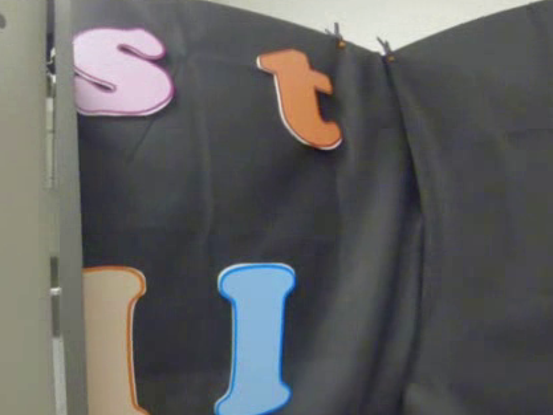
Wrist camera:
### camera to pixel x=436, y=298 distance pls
91.2 centimeters.

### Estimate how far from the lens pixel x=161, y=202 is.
67.0 centimeters.

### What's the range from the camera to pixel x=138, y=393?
57.2 centimeters.

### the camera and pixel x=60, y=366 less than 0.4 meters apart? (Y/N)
Y.

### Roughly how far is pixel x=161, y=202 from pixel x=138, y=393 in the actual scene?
35.1 centimeters.

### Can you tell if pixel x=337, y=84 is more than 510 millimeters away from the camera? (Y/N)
Y.

